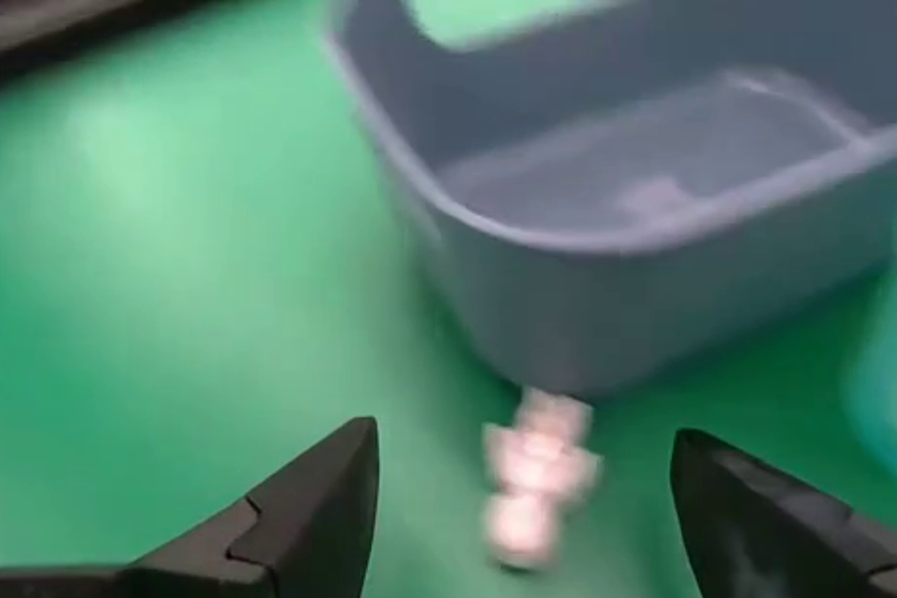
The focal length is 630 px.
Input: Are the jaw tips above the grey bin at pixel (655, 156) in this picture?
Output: No.
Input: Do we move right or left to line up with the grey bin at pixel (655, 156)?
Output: The grey bin? right.
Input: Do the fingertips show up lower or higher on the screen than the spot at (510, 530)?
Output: The fingertips are higher in the photo.
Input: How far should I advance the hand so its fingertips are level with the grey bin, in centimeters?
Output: 9.8 centimetres ahead.
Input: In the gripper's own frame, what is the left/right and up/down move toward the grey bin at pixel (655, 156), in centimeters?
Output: Shift 4.4 centimetres right and 4.4 centimetres up.
